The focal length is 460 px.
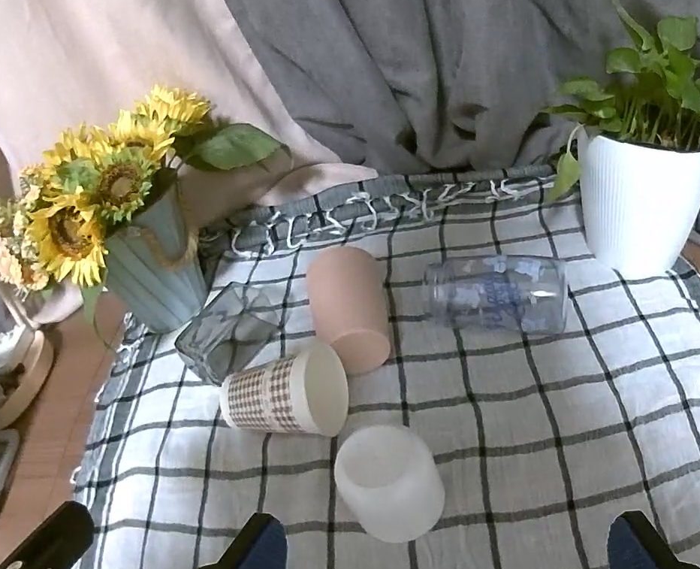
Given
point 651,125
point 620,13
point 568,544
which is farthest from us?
point 651,125

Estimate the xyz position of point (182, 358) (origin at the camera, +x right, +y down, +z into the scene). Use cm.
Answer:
(-17.6, 6.8, 45.5)

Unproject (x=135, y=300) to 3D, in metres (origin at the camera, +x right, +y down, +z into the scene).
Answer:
(-0.255, 0.006, 0.509)

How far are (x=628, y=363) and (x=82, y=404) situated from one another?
2.026 ft

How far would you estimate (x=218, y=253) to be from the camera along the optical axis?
628 millimetres

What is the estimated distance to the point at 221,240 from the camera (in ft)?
2.062

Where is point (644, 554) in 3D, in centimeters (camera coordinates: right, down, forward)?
(5.8, 5.3, 6.7)

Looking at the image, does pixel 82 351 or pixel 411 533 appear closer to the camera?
pixel 411 533

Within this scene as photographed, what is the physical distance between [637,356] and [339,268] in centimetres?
27.8

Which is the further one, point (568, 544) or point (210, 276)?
point (210, 276)

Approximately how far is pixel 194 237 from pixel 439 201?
30.0 cm

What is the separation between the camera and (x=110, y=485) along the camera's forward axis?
1.279 feet

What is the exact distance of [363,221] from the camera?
1.985ft

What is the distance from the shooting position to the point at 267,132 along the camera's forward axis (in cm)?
57.7

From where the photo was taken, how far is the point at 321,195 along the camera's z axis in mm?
622

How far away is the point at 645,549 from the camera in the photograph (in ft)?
0.223

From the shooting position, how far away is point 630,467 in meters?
0.264

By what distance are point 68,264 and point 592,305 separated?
20.08 inches

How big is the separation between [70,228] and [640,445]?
20.79 inches

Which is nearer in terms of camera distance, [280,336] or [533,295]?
[533,295]

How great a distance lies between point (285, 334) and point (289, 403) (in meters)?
0.154

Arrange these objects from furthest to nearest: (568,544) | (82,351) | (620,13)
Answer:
(82,351), (620,13), (568,544)

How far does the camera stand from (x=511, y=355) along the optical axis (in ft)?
1.243
